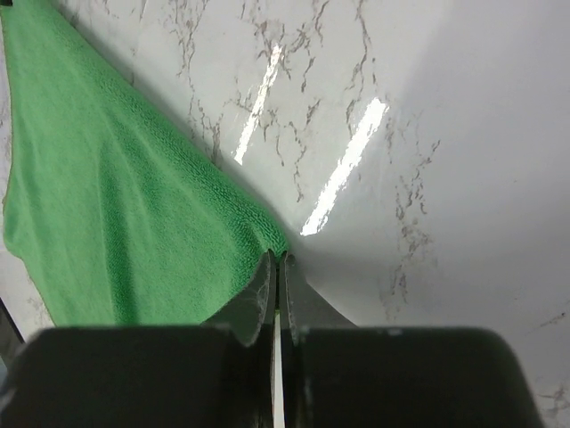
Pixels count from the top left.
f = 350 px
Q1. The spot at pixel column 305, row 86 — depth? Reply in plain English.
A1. That's 13.1 cm.

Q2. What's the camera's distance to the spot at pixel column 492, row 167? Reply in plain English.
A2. Somewhere near 10.0 cm.

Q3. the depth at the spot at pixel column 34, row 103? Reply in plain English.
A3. Depth: 26.5 cm.

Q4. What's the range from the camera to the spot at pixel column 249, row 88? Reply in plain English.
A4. Approximately 14.7 cm.

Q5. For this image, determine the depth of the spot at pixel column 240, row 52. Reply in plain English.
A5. Somewhere near 14.6 cm.

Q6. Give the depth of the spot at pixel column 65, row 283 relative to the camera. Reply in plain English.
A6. I'd say 30.0 cm.

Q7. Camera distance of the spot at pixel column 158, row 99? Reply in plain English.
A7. 18.5 cm or so.

